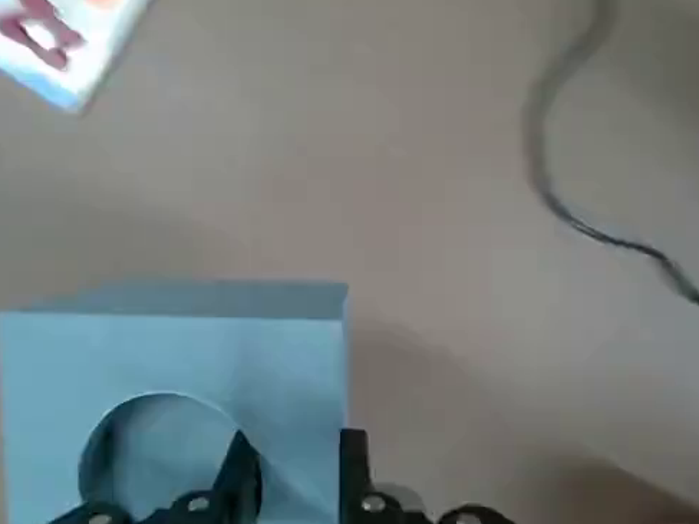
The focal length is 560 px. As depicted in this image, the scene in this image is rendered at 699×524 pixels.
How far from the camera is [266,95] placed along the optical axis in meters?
0.350

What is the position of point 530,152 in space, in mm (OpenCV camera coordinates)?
(115, -70, 361)

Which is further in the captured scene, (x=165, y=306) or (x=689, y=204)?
(x=689, y=204)

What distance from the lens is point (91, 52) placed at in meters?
0.340

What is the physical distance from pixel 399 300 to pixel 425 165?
0.088 meters

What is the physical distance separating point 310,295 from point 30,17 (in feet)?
0.947

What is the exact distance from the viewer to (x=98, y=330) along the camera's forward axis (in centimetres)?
13.6

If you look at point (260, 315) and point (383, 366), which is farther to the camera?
point (383, 366)

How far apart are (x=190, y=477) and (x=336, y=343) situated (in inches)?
2.33

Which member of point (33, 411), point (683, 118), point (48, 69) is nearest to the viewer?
point (33, 411)

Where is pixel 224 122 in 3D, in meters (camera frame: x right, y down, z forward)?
(-0.078, -0.087, 0.350)

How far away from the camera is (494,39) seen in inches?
14.02

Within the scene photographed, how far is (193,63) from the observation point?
1.136 feet

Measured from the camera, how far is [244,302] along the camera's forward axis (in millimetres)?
164

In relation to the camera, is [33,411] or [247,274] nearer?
[33,411]

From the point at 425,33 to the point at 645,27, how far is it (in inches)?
5.53

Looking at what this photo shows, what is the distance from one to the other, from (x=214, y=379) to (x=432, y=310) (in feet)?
0.799

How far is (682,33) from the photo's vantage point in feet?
1.189

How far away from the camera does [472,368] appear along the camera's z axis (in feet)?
1.205

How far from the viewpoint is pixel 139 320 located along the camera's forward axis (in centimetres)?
13.6

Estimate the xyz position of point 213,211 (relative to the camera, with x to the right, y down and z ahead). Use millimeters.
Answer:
(-87, -32, 352)

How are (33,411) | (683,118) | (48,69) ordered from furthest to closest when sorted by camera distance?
(683,118)
(48,69)
(33,411)

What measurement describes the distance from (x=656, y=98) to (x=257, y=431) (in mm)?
348
